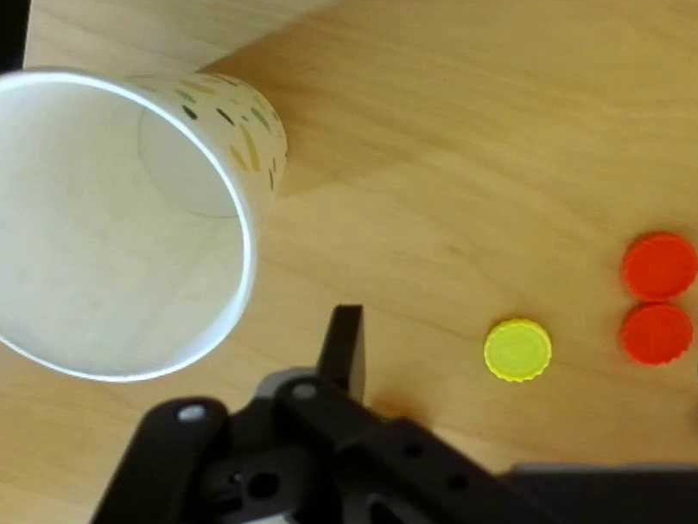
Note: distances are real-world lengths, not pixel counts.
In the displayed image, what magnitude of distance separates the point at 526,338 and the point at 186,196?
0.553 feet

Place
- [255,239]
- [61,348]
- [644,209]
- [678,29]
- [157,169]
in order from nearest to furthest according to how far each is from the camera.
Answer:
[255,239]
[61,348]
[678,29]
[644,209]
[157,169]

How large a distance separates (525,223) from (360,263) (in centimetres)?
7.7

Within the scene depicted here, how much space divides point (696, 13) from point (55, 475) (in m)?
0.392

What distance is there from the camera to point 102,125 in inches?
10.07

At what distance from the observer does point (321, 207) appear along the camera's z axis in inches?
11.25

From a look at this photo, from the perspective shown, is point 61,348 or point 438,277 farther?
point 438,277

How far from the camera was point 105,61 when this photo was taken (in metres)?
0.277

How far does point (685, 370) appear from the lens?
29.2 centimetres

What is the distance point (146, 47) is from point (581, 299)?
219 millimetres

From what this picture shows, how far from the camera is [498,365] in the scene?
0.298m

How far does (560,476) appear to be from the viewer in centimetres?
9.3

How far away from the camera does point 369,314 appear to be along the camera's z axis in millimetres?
304

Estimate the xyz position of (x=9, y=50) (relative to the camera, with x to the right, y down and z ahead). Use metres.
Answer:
(-0.549, -0.346, 1.096)

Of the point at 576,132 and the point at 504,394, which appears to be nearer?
the point at 576,132

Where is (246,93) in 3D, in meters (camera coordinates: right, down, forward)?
(-0.039, -0.065, 0.250)

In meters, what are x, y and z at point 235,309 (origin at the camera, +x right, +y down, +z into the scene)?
(-0.032, 0.013, 0.187)

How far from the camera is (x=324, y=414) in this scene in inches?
4.27

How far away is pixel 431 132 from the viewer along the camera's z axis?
265 millimetres

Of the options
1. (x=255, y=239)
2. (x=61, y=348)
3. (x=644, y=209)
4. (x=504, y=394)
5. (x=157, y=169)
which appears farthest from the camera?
(x=504, y=394)

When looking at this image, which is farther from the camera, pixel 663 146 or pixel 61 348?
pixel 663 146

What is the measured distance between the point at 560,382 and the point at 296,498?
21.8 cm

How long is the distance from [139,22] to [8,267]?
0.384ft
